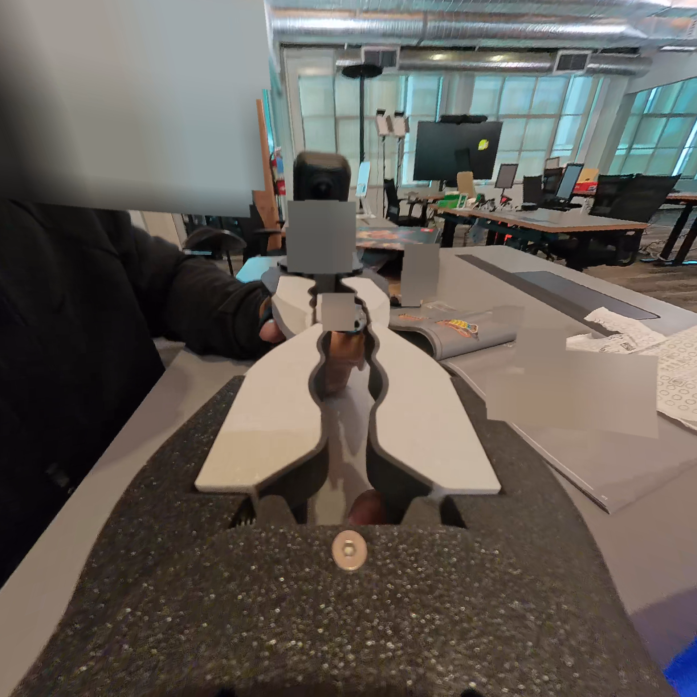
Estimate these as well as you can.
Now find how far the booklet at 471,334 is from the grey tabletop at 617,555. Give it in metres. 0.223 metres
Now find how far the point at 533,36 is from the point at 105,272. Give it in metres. 6.213 metres
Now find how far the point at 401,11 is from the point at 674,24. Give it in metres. 3.673 metres
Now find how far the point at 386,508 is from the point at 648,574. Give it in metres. 0.145 metres
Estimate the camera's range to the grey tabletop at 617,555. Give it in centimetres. 16.9 centimetres
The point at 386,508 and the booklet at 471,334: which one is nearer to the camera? the point at 386,508
